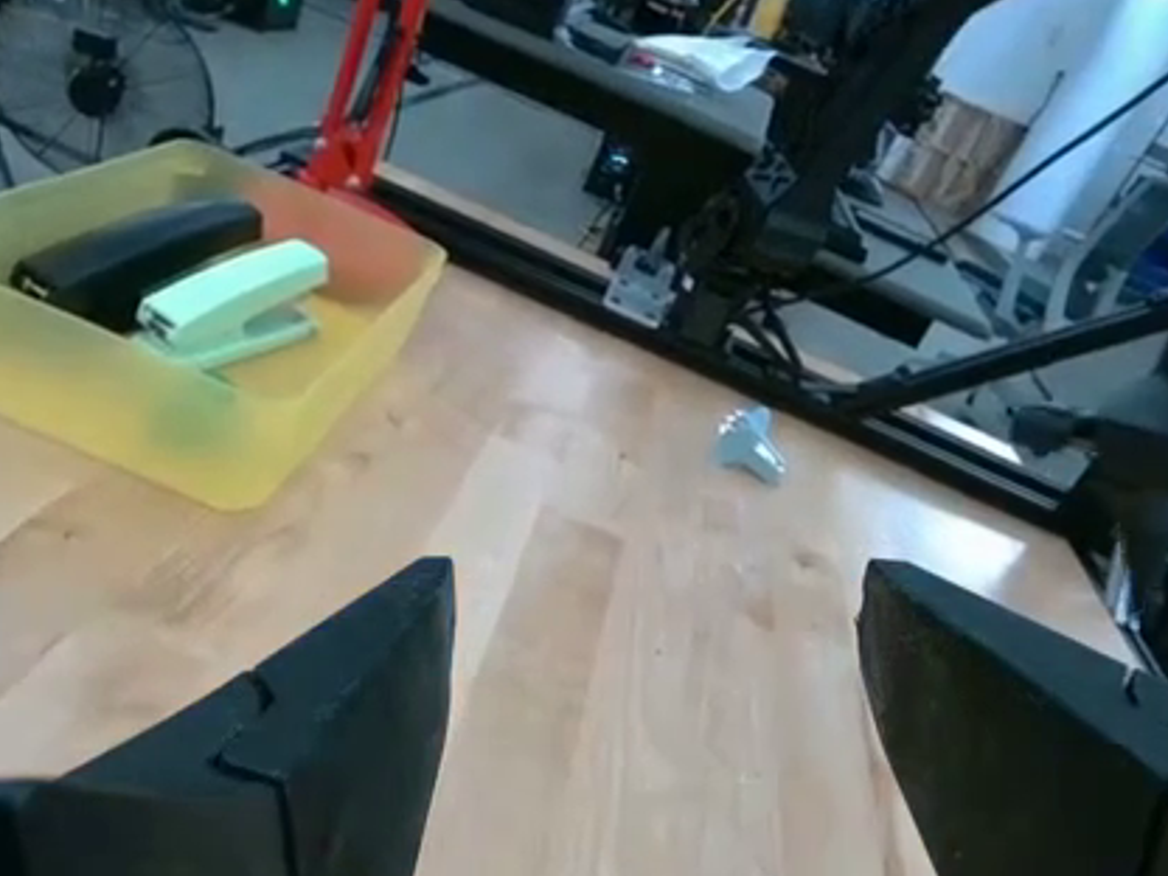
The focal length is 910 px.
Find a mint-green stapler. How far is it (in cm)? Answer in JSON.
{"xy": [226, 315], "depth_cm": 48.8}
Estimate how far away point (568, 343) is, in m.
0.712
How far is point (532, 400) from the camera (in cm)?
61.1
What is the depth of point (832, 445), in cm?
74.4
